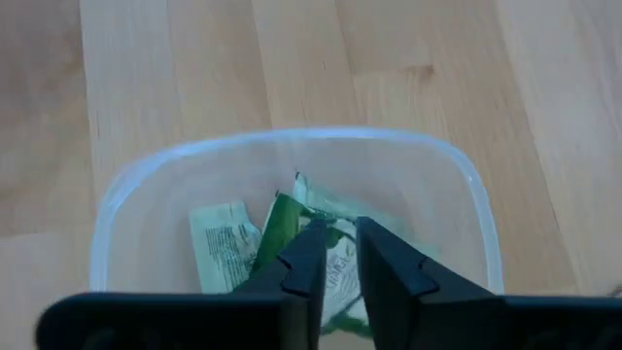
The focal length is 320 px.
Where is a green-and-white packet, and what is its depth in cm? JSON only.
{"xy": [224, 231], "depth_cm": 14.5}
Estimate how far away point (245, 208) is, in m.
0.153
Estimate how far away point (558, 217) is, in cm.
16.6
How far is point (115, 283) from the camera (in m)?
0.153
